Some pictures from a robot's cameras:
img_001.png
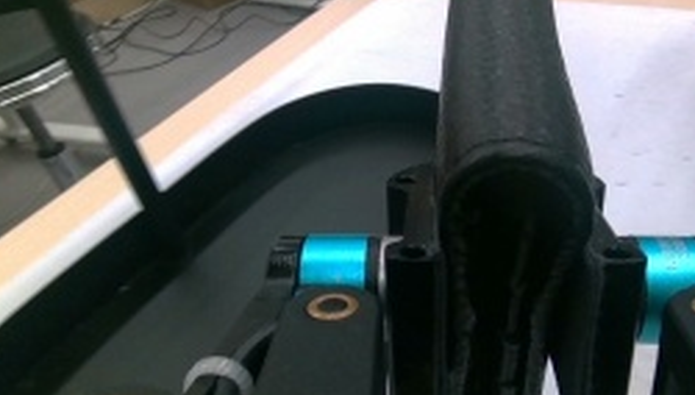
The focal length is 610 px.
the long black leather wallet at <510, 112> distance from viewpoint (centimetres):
8.2
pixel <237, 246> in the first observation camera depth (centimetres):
33.0
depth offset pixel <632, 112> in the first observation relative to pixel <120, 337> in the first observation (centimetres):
5.0
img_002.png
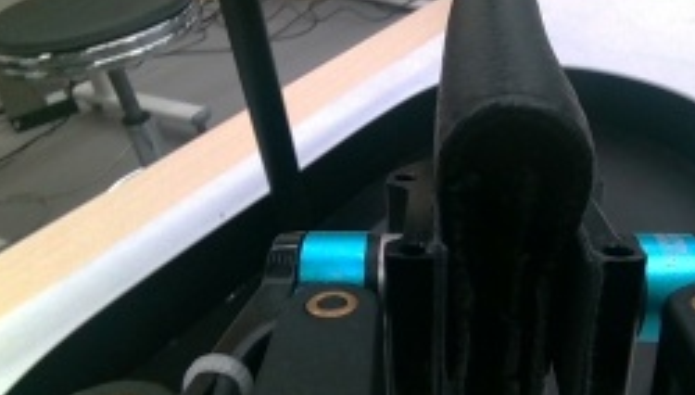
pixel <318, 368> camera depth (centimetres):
6.3
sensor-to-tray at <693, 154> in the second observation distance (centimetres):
23.9
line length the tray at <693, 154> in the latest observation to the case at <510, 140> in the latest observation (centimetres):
20.4
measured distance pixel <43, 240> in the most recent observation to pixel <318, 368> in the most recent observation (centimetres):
28.6
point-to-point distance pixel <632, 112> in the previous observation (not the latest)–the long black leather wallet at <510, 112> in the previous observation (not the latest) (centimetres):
30.7
